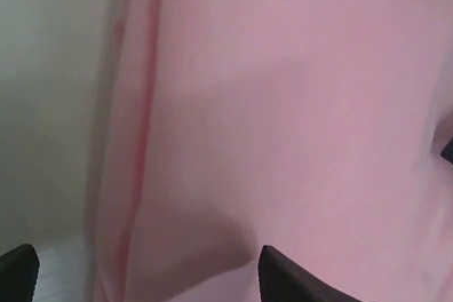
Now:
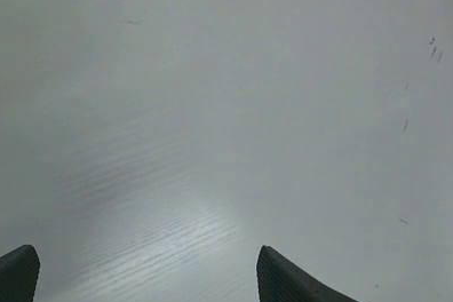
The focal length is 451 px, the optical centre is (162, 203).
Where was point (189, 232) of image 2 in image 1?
out of view
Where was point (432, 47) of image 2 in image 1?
out of view
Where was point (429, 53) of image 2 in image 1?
out of view
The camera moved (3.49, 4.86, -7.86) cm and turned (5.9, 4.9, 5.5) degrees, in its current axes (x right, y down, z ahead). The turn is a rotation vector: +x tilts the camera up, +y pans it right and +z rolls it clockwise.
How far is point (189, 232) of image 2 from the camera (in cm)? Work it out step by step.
Same point in image 1: out of view, so can't triangulate
Depth by eye ≈ 29.9 cm
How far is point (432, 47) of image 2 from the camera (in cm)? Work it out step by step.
Same point in image 1: out of view, so can't triangulate
Depth by eye ≈ 43.6 cm
